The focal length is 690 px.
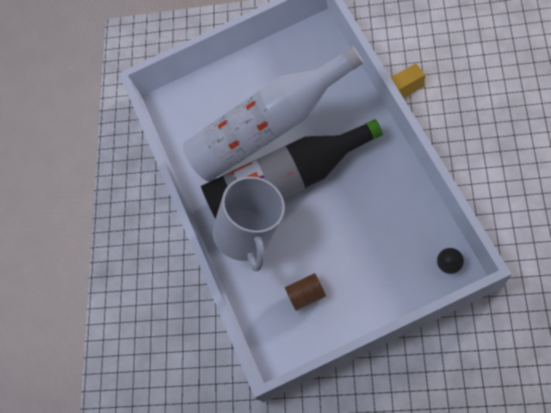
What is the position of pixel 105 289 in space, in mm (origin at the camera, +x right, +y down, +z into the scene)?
(-280, 137, 1134)

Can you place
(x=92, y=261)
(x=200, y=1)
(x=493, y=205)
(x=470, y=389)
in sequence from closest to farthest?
1. (x=470, y=389)
2. (x=493, y=205)
3. (x=92, y=261)
4. (x=200, y=1)

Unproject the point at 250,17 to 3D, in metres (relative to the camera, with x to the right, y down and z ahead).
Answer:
(-0.042, -0.327, 1.193)

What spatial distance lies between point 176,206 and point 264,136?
181 mm

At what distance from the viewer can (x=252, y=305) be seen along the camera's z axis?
108.3cm

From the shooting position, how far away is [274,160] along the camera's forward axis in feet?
3.558

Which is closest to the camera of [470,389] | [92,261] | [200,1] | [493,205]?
[470,389]

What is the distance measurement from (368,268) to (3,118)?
1633 millimetres

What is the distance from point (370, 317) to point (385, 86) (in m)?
0.372

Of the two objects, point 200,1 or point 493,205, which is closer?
point 493,205

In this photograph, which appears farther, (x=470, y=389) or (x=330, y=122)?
(x=330, y=122)

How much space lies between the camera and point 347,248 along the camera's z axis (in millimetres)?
1093

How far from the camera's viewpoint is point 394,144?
1144 millimetres

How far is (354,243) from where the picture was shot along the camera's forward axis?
1.095 meters

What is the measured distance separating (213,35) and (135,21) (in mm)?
214

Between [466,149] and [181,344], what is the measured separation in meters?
0.556

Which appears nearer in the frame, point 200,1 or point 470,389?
point 470,389

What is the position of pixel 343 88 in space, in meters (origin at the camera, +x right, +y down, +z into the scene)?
(0.117, -0.206, 1.197)

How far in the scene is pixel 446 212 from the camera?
3.574ft

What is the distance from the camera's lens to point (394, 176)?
44.27 inches

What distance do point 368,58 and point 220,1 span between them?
1291 millimetres

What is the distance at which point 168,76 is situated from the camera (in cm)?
123.7

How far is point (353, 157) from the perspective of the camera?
3.765 ft
